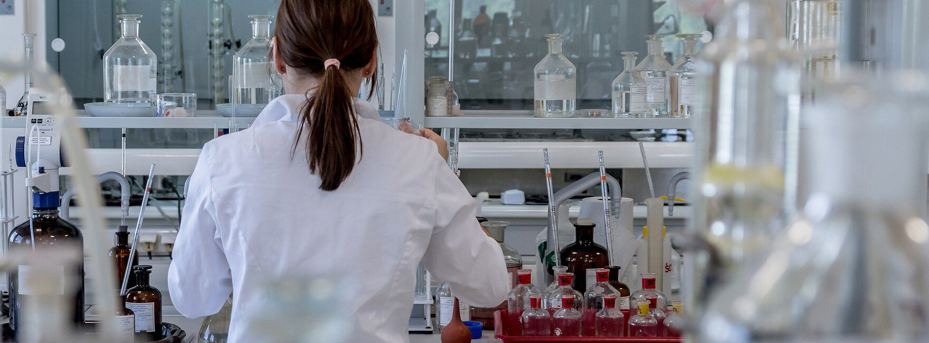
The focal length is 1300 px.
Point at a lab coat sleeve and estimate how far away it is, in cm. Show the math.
Location: (200, 252)
Endpoints: (196, 317), (207, 144)
Size in the image = √((207 − 196)² + (317 − 144)²) = 173 px
Real size ≈ 29.7 cm
Depth = focal length × real size / size in the image = 1300 × 29.7 / 173 = 223.2 cm
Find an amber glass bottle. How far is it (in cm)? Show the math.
Location: (45, 240)
Endpoints: (15, 333), (50, 191)
Size in the image = √((50 − 15)² + (333 − 191)²) = 146 px
Real size ≈ 29.0 cm
Depth = focal length × real size / size in the image = 1300 × 29.0 / 146 = 258.2 cm
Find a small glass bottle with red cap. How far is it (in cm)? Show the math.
Location: (520, 298)
Endpoints: (511, 334), (529, 269)
Size in the image = √((529 − 511)² + (334 − 269)²) = 67 px
Real size ≈ 13.7 cm
Depth = focal length × real size / size in the image = 1300 × 13.7 / 67 = 265.8 cm
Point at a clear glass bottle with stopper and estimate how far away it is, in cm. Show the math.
Location: (255, 66)
Endpoints: (252, 103), (260, 15)
Size in the image = √((260 − 252)² + (103 − 15)²) = 88 px
Real size ≈ 19.1 cm
Depth = focal length × real size / size in the image = 1300 × 19.1 / 88 = 282.2 cm
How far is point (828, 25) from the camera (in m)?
2.628
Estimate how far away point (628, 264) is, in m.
2.945
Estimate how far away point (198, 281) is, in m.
2.240
